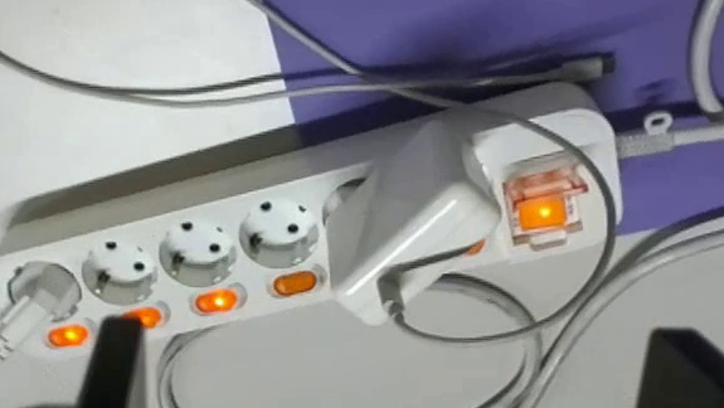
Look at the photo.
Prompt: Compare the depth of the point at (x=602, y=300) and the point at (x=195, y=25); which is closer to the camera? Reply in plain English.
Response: Of the two, the point at (x=602, y=300) and the point at (x=195, y=25), the one nearest the camera is the point at (x=195, y=25).

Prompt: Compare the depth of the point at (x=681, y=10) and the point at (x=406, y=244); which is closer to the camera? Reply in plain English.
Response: Of the two, the point at (x=681, y=10) and the point at (x=406, y=244), the one nearest the camera is the point at (x=406, y=244).

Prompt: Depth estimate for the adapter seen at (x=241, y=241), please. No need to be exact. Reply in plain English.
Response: The distance between the lens and the adapter seen at (x=241, y=241) is 45 centimeters.

